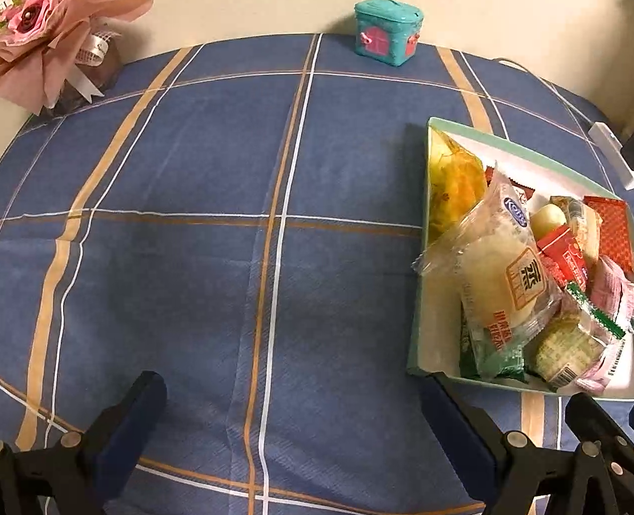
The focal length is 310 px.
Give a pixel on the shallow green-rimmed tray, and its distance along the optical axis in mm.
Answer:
(418, 323), 183 mm

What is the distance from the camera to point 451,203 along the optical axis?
0.204 metres

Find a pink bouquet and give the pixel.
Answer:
(42, 38)

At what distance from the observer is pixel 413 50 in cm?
36.0

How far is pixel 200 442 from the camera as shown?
16.8 cm

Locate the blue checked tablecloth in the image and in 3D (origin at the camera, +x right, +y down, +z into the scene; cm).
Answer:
[202,284], at (-8.7, 2.0, 22.2)

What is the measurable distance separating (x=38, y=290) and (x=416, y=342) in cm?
35.3

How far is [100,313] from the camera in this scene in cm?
21.0

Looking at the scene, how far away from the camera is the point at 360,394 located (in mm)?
185

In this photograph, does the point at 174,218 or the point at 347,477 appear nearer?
the point at 347,477

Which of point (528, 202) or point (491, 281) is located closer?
point (491, 281)

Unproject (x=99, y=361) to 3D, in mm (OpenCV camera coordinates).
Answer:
(-174, 80, 192)

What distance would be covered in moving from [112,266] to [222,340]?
0.424 feet

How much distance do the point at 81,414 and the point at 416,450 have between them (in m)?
0.257

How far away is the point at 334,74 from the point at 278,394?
0.363 metres

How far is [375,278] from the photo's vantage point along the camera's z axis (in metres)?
0.222

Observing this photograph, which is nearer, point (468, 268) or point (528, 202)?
point (468, 268)

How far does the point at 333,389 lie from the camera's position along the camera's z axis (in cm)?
18.7

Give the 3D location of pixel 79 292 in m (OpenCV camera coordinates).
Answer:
(-0.215, 0.027, 0.218)

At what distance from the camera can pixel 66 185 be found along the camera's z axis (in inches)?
11.17
